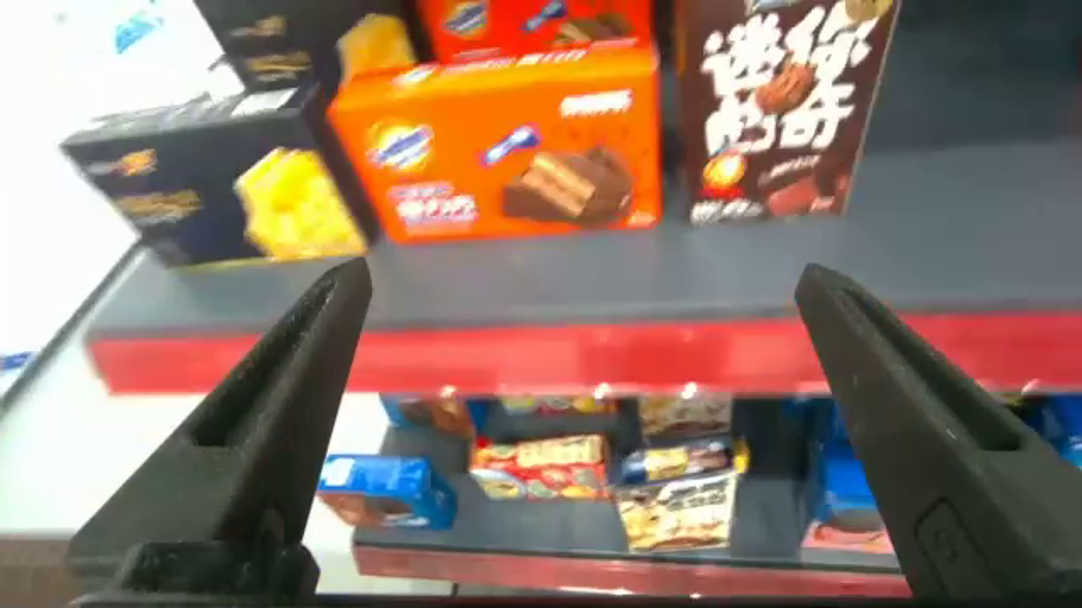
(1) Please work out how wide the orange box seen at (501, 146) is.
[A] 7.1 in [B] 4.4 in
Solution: B
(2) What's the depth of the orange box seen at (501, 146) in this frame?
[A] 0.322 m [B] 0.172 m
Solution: A
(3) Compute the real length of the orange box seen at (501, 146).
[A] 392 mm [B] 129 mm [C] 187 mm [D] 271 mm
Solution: C
